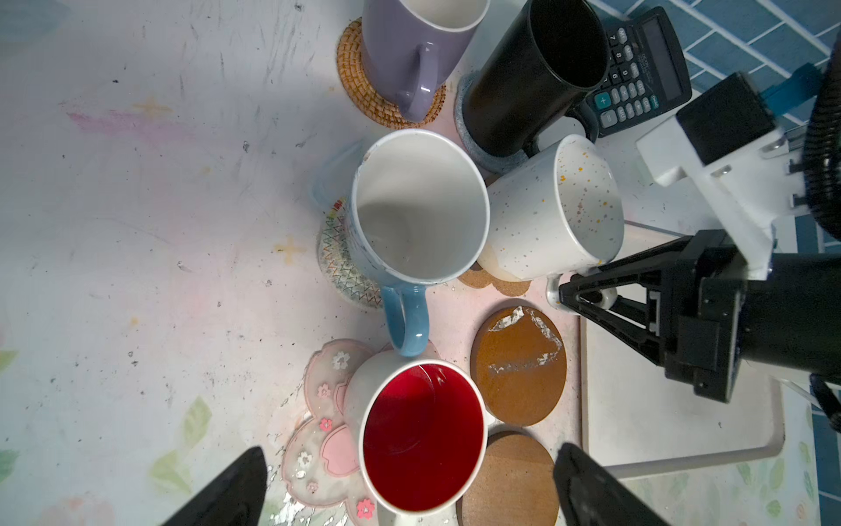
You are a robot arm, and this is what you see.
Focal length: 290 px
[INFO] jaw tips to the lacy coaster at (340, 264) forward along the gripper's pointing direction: 16.9 centimeters.
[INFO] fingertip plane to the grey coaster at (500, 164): 27.4 centimeters.
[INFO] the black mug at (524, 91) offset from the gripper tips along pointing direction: 21.3 centimeters.
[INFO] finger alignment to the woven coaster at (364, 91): Left: 3.8 centimeters, up: 11.5 centimeters.
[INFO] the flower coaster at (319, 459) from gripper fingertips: 17.3 centimeters.
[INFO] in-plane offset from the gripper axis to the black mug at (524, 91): Right: 9.5 centimeters, up: 11.2 centimeters.
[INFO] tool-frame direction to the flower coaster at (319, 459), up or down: Down.
